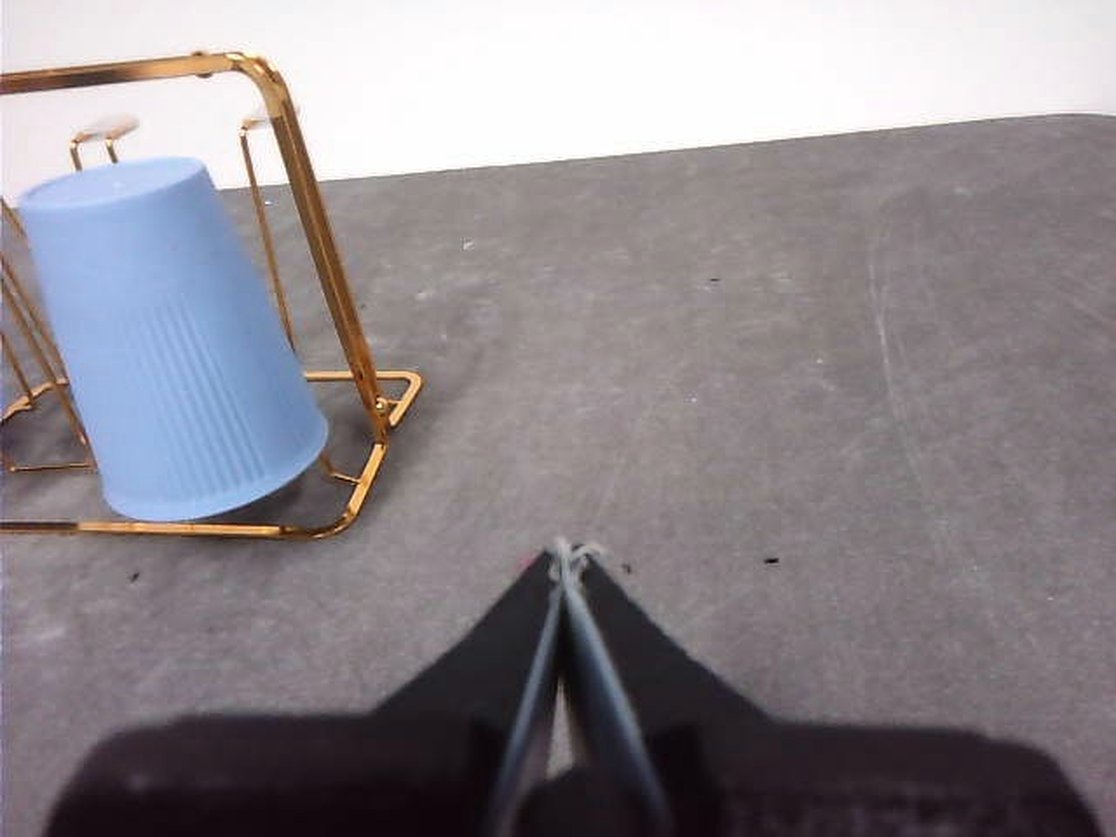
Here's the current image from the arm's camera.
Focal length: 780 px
Determine the length of the ribbed blue cup at column 199, row 410. Measure in m. No need to be exact. 0.12
What distance is the ribbed blue cup at column 199, row 410 from the camera at, in m? No need to be exact. 0.26
